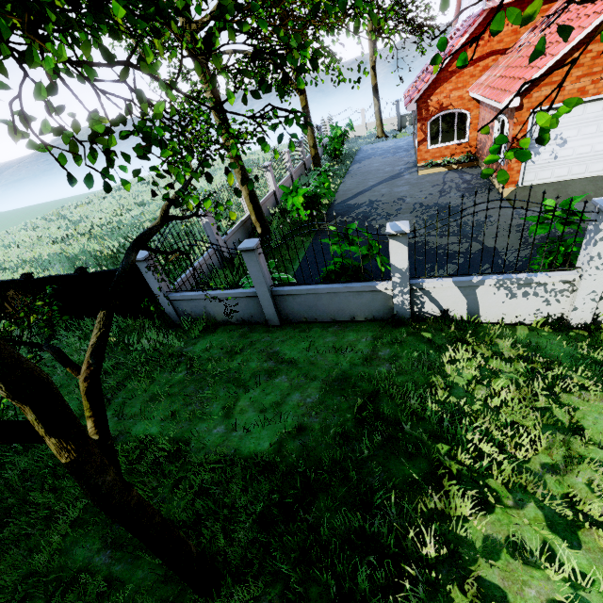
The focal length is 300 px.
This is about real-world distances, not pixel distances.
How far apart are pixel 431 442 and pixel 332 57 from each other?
9.71m

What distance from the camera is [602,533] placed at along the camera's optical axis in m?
3.35

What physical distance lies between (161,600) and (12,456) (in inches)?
199

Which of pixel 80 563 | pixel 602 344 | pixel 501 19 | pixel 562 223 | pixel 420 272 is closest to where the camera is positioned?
pixel 501 19

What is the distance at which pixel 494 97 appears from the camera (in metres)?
10.8

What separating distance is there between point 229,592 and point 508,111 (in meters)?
15.2

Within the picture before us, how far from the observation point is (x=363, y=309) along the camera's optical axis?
727 cm

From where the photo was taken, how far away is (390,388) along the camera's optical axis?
17.8 feet

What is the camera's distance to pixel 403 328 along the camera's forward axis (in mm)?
6527

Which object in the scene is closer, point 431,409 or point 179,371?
point 431,409

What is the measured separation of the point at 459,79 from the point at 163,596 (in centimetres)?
2029

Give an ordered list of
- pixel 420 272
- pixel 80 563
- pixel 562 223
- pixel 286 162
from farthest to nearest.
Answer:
pixel 286 162, pixel 420 272, pixel 562 223, pixel 80 563

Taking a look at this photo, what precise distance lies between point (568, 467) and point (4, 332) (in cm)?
700

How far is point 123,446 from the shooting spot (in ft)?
18.9

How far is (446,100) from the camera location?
15141 millimetres

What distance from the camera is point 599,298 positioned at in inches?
219

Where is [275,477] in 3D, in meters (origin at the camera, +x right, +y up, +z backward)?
(-0.41, -2.77, -4.75)

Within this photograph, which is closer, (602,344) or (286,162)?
(602,344)

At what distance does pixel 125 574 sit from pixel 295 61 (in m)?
6.18

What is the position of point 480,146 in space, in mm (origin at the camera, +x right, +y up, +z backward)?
(8989, 7803, -15180)

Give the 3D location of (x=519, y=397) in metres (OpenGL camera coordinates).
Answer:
(3.53, -1.55, -4.88)

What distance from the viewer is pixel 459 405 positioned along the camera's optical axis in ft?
16.2

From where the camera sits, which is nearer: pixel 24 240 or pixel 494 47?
pixel 494 47
